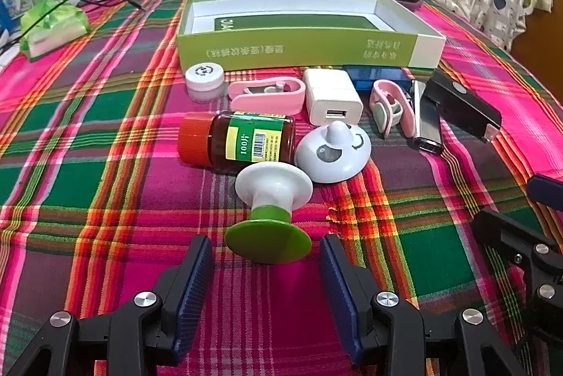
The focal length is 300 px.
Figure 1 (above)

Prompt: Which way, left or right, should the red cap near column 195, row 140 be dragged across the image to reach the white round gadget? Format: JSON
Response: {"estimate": "right"}

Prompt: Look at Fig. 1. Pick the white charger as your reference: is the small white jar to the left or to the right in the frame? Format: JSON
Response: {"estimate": "left"}

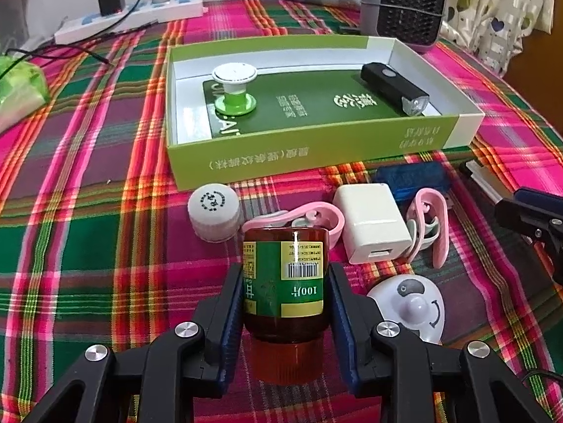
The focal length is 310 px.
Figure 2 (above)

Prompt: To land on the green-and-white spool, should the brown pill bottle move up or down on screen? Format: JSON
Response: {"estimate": "up"}

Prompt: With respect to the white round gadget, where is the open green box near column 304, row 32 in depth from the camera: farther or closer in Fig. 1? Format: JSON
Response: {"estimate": "farther"}

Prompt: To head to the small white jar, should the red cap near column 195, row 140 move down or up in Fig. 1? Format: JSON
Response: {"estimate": "up"}

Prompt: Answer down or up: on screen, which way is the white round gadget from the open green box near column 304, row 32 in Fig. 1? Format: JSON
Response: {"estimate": "down"}

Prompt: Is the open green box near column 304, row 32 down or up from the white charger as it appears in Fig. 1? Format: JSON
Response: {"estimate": "up"}

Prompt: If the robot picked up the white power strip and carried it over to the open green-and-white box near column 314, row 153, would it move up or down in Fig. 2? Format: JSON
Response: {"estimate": "down"}

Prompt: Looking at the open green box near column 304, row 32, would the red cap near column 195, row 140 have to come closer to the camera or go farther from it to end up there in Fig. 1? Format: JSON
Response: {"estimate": "farther"}

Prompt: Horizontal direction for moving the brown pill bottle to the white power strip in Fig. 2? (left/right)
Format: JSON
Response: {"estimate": "left"}

